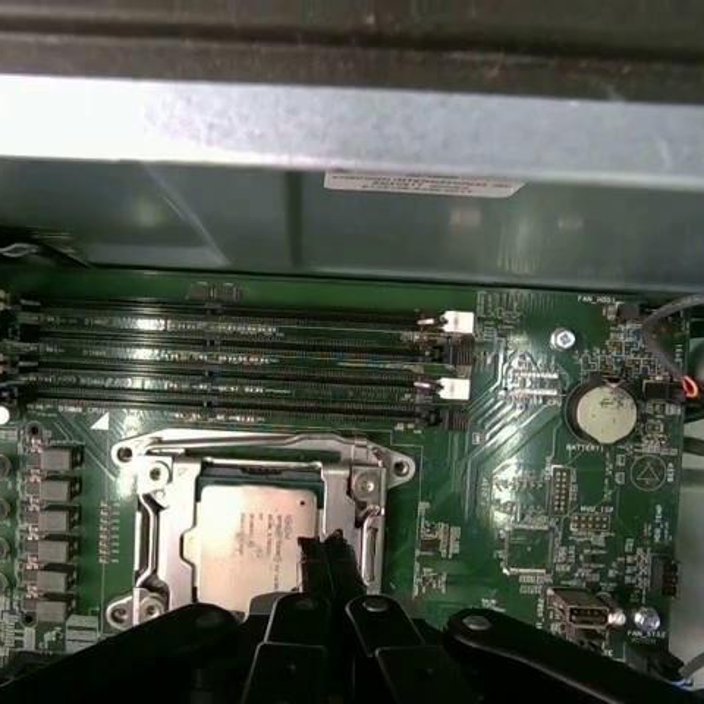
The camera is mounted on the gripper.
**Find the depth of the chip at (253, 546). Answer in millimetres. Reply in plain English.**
From the viewpoint of this photo, the chip at (253, 546) is 191 millimetres away.

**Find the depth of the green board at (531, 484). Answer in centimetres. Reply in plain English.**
Seen from the camera, the green board at (531, 484) lies at a depth of 19.7 centimetres.

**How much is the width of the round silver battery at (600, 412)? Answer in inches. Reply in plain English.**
The true width of the round silver battery at (600, 412) is 0.9 inches.

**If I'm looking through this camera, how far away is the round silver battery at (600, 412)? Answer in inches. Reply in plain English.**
Along the camera's viewing axis, the round silver battery at (600, 412) is 7.5 inches out.

